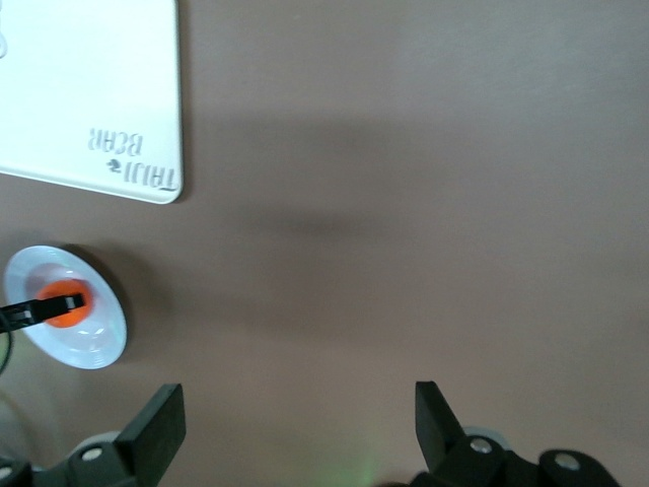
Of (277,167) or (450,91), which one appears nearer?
(450,91)

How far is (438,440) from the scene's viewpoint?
0.12 m

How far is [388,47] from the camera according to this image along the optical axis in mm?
395

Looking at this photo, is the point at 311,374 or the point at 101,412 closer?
the point at 311,374

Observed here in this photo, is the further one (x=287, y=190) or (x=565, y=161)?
(x=287, y=190)

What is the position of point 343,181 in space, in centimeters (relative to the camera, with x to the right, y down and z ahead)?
(1.9, -7.4, 45.7)

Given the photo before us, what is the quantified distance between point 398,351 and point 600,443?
0.907 ft

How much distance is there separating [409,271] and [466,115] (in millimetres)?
187

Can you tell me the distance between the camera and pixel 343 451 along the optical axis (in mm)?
609

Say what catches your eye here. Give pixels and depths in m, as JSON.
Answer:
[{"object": "plate", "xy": [95, 340], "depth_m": 0.639}]

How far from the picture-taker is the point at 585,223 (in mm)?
407

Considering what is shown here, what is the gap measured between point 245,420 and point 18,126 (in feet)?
1.81

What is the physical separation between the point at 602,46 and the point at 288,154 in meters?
0.32

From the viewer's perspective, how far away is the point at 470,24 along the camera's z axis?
1.216 ft

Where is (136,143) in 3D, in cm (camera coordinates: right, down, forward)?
(-24.7, -13.2, 50.6)

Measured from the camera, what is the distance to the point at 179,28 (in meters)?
0.44

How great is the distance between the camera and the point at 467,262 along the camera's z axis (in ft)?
1.49

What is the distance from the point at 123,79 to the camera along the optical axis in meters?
0.48
